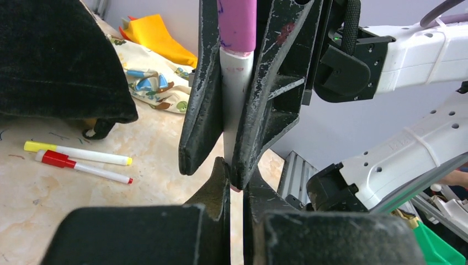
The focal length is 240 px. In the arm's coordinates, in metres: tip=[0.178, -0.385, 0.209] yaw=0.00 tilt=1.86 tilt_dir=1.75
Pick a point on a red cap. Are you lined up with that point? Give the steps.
Red cap: pixel (54, 159)
Going straight down, the gripper lands at: (237, 163)
Offset right in the picture ≈ -0.149 m
Offset up in the picture ≈ 0.106 m
Picture right, in the arm's axes = (cos(yaw), sin(yaw)) = (cos(0.00), sin(0.00)) = (1.000, 0.000)
Picture up, in the arm's axes = (-sin(yaw), cos(yaw)) = (0.000, 1.000)
Move = offset right * picture right + offset up * picture up = -0.149 * (1.000, 0.000) + 0.106 * (0.000, 1.000) = (-0.149, 0.106) m
Target = tip + move = (0.178, -0.385) + (-0.149, 0.106) = (0.029, -0.279) m
Distance to move = sqrt((-0.149)^2 + 0.106^2) = 0.183 m
Lined up (within 0.02 m)? 0.183 >= 0.02, so no
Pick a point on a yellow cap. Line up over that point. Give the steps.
Yellow cap: pixel (33, 146)
Going straight down, the gripper lands at: (237, 163)
Offset right in the picture ≈ -0.176 m
Offset up in the picture ≈ 0.113 m
Picture right, in the arm's axes = (cos(yaw), sin(yaw)) = (cos(0.00), sin(0.00)) = (1.000, 0.000)
Picture up, in the arm's axes = (-sin(yaw), cos(yaw)) = (0.000, 1.000)
Move = offset right * picture right + offset up * picture up = -0.176 * (1.000, 0.000) + 0.113 * (0.000, 1.000) = (-0.176, 0.113) m
Target = tip + move = (0.178, -0.385) + (-0.176, 0.113) = (0.002, -0.272) m
Distance to move = sqrt((-0.176)^2 + 0.113^2) = 0.209 m
Already lined up (within 0.02 m)? 0.209 >= 0.02, so no
